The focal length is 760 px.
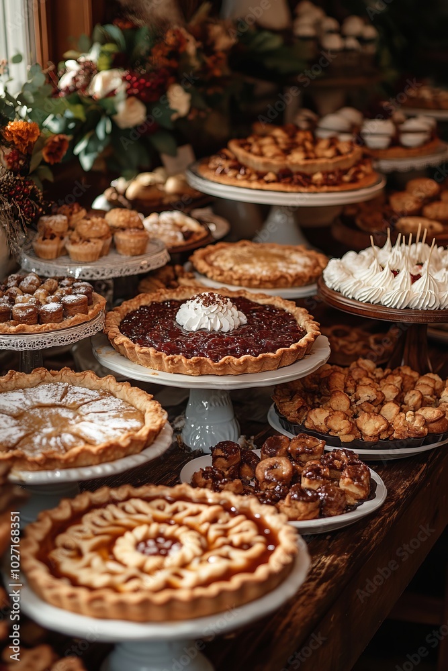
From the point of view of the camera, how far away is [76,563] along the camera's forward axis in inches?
53.6

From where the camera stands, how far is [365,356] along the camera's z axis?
2.99 meters

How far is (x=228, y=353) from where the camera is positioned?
2.10 metres

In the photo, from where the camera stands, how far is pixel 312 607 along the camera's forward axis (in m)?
1.70

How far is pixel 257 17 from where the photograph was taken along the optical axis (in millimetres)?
4281

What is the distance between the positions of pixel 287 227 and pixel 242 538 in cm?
238

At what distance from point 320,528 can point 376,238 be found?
2012 millimetres

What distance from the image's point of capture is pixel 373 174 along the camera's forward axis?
138 inches

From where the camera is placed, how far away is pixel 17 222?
2359 mm

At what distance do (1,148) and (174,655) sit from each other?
5.20 ft

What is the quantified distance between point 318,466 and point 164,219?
1.52 meters

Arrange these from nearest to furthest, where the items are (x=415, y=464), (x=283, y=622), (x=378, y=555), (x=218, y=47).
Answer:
(x=283, y=622), (x=378, y=555), (x=415, y=464), (x=218, y=47)

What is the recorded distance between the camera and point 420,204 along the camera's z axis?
395 centimetres

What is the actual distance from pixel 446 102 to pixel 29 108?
3.80 meters

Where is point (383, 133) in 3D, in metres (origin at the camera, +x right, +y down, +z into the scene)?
(0.86, -1.09, 4.08)

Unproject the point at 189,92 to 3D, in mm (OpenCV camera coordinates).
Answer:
(-154, -1091, 3395)

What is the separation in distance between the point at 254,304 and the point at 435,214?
65.5 inches

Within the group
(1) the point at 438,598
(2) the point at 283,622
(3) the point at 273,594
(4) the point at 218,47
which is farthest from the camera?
(4) the point at 218,47

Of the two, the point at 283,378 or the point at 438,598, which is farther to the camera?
the point at 438,598

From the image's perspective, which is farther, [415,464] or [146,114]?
[146,114]

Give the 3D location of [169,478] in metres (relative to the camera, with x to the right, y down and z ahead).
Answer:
(-0.16, 0.41, 2.19)

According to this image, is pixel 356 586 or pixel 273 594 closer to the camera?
pixel 273 594

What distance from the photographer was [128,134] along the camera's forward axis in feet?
10.4
